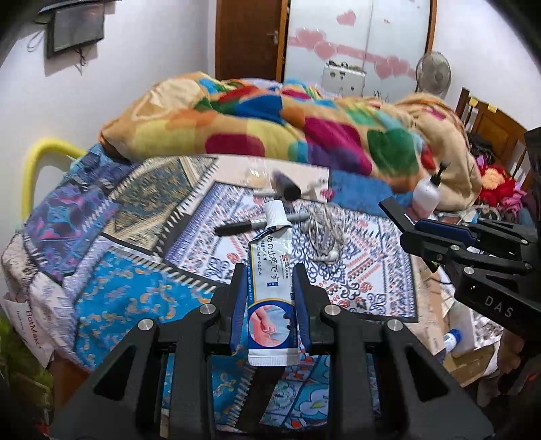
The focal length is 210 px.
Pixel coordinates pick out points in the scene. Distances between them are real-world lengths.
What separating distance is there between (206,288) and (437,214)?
62.3 cm

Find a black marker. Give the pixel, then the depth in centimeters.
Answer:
(250, 227), 27.5 centimeters

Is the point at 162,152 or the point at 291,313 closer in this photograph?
the point at 291,313

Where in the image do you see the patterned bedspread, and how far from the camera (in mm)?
(118, 298), 191 mm

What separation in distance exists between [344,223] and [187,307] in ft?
0.79

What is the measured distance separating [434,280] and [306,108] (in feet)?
1.51

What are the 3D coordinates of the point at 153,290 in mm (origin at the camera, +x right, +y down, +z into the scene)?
(-139, 84, 205)

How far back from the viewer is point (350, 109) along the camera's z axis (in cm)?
49.9

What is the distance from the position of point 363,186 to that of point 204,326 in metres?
0.37

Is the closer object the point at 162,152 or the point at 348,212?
the point at 348,212

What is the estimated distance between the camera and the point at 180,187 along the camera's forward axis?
339 mm

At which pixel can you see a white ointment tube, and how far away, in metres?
[271, 288], 0.113 metres

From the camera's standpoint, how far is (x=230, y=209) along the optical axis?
0.30 m

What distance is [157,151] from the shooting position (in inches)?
17.41

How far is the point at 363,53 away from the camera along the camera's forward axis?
1.40m

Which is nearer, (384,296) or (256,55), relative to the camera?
(384,296)

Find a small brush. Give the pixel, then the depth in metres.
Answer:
(287, 188), 0.280 metres

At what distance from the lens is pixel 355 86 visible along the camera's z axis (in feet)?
4.49

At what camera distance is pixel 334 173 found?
0.38 meters

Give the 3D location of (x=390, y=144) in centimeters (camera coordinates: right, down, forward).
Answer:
(29.2, -18.5, 42.8)

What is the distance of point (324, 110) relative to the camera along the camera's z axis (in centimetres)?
46.0
